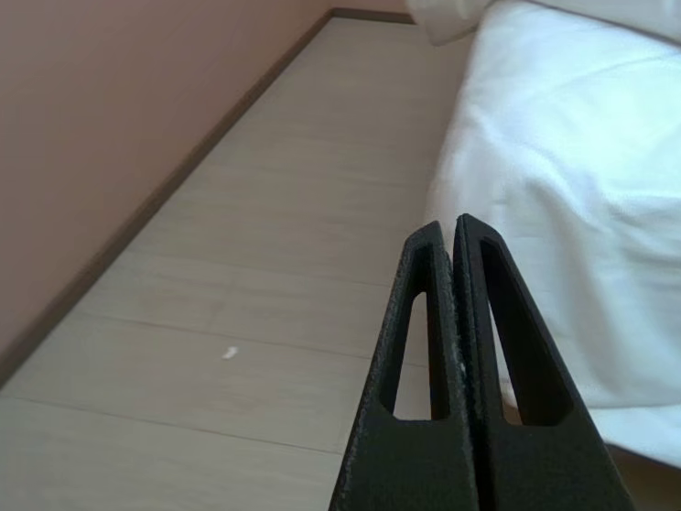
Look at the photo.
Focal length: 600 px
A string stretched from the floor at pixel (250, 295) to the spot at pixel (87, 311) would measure 11.6 inches.
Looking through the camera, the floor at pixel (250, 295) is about 46.1 inches away.
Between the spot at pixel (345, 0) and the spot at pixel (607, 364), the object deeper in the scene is the spot at pixel (345, 0).
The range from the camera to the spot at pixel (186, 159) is 60.0 inches.
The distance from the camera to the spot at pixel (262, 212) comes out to 55.1 inches.
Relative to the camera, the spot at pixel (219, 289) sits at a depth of 46.6 inches.
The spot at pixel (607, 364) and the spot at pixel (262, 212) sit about 39.5 inches from each other.
